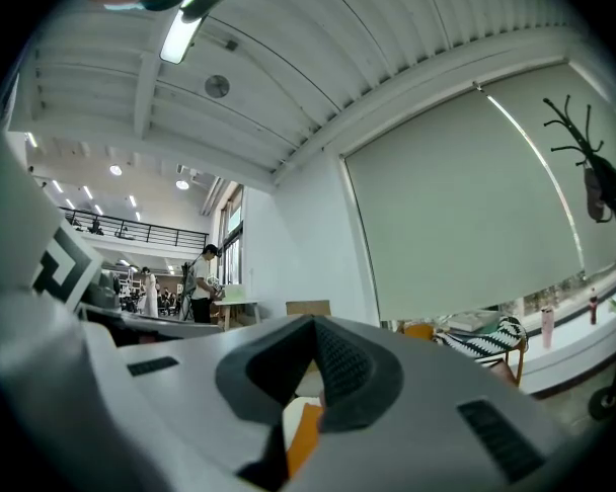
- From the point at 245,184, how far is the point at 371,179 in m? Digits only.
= 1.69
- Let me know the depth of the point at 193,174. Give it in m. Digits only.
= 4.81
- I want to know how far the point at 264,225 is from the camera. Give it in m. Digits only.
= 2.39
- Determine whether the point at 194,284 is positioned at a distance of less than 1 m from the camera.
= No
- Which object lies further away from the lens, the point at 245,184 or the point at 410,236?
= point at 245,184
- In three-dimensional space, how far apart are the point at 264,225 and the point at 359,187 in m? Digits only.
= 1.55
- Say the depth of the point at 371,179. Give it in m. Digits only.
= 1.38
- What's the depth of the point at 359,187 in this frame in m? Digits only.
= 1.47
